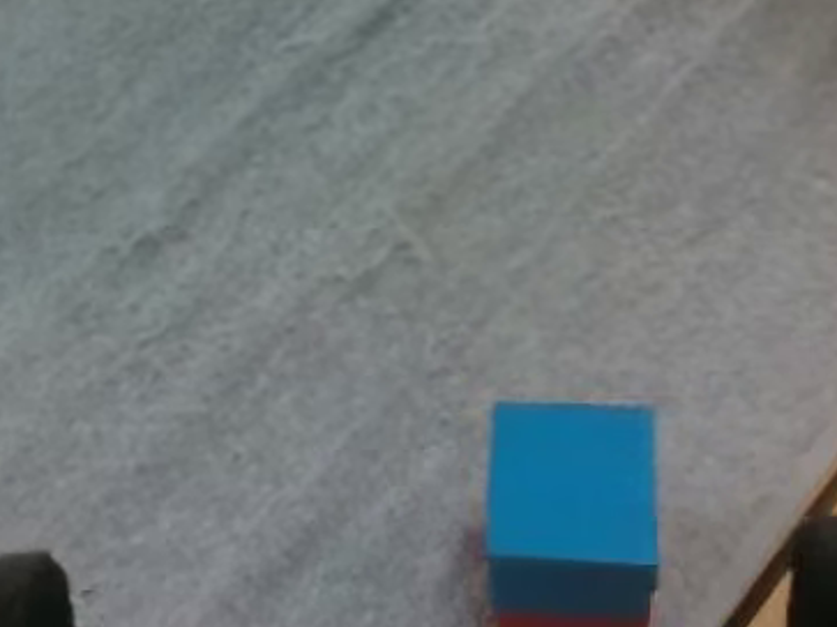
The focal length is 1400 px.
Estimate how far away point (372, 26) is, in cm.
51.2
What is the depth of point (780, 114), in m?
0.479
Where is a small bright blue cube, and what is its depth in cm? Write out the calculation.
Pixel: (572, 482)
Endpoints: (572, 404), (572, 614)
Size in the image = 614 - 404 = 210 px
Real size ≈ 5.1 cm
Distance from the camera = focal length * real size / size in the image = 1400 * 5.1 / 210 = 34.0 cm
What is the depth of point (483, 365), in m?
0.435
